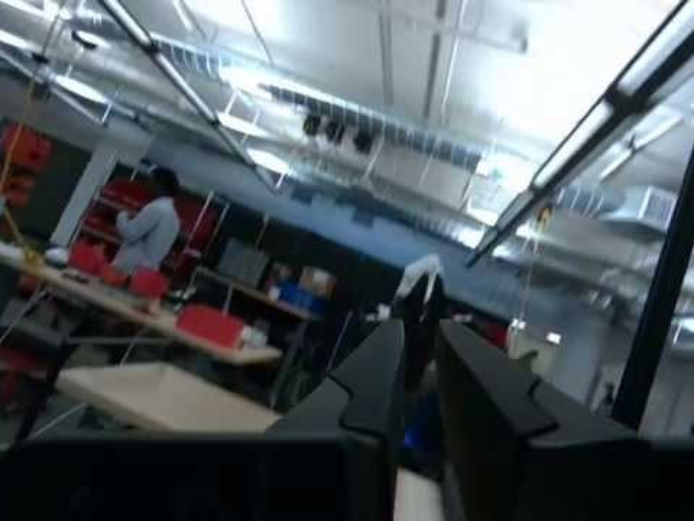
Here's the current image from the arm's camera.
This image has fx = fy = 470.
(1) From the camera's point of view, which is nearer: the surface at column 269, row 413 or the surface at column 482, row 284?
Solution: The surface at column 269, row 413
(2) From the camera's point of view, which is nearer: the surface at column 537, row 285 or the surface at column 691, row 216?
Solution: The surface at column 691, row 216
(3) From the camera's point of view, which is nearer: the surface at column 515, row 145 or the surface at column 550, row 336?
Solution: The surface at column 515, row 145
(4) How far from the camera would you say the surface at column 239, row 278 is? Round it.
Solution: 4.3 m
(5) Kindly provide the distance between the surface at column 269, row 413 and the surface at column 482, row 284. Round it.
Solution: 4.0 m
